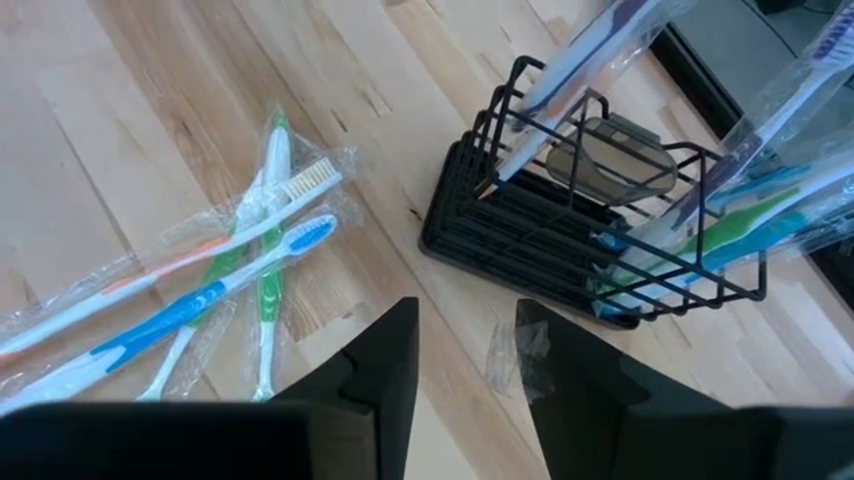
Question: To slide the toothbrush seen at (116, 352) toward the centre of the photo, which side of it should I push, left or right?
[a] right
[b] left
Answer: b

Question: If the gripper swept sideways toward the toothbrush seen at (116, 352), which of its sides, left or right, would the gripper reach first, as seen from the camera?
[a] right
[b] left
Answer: a

